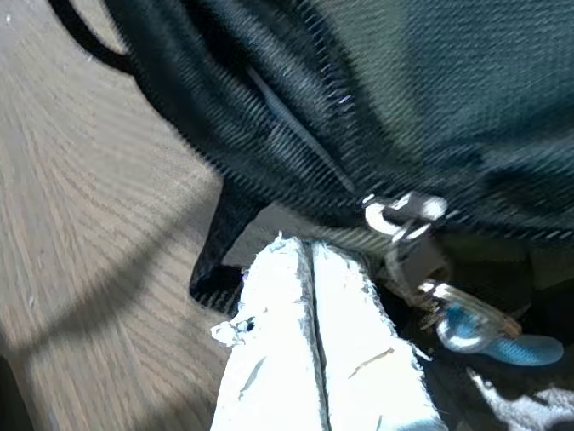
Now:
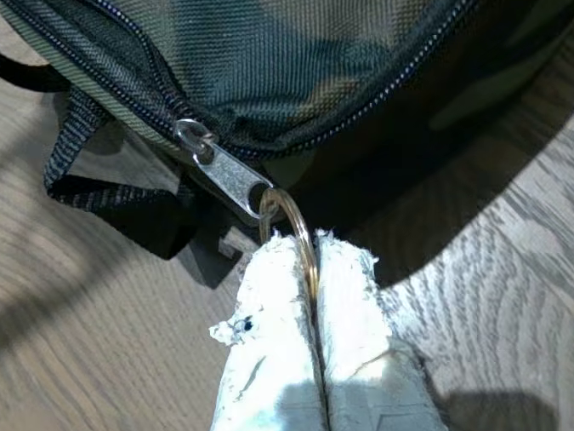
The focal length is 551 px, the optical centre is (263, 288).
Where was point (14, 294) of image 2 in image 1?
[182, 392]
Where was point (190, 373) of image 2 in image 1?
out of view
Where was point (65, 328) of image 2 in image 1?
out of view
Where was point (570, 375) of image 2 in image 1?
out of view
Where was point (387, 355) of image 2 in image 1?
on the gripper
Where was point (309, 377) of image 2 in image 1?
on the gripper
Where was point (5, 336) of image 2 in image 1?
out of view
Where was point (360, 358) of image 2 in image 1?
on the gripper
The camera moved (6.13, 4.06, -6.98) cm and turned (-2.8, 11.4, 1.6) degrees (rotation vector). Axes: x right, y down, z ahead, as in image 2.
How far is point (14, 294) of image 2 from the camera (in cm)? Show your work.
Same point in image 1: (182, 392)
Lens distortion: small
Corrected for the turn = (182, 392) rotated by (2.8, -11.4, -1.6) degrees = (69, 373)
Shift in y = 373 - 294 = 79 px
Pixels from centre = 373 - 288 = 85 px
Depth = (focal length * move down - pixels from centre * move ahead) / shift = (551 * 4.06 - 85 * (-6.98)) / 79 = (2237.06 - (-593.3)) / 79 = 2830.36 / 79 = 35.8 cm
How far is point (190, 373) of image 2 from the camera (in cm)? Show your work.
Same point in image 1: out of view, so can't triangulate
Estimated depth ~ 32.1 cm
